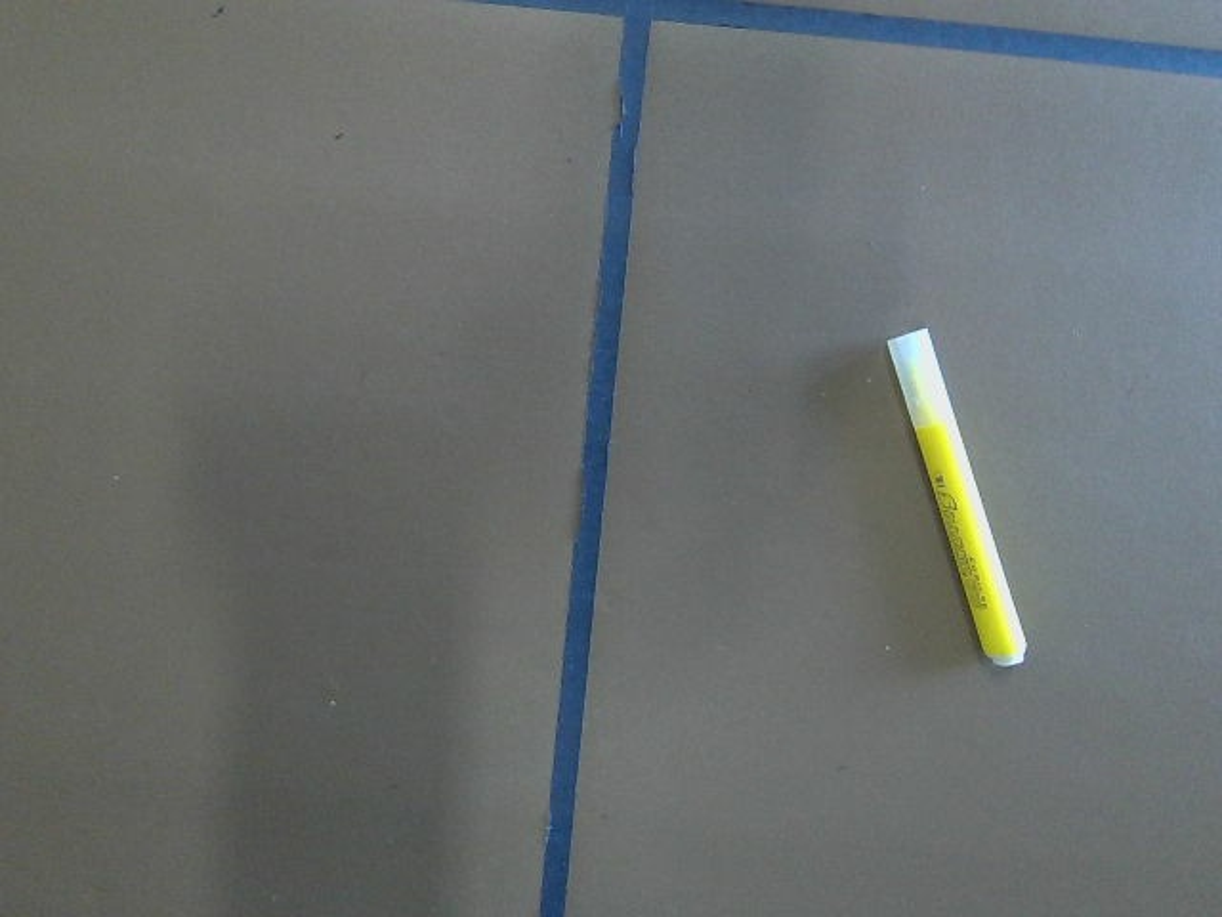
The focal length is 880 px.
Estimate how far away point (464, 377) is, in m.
0.339
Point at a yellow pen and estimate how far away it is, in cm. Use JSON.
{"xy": [913, 358], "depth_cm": 33.3}
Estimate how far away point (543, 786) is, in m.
0.344
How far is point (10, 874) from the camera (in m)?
0.344
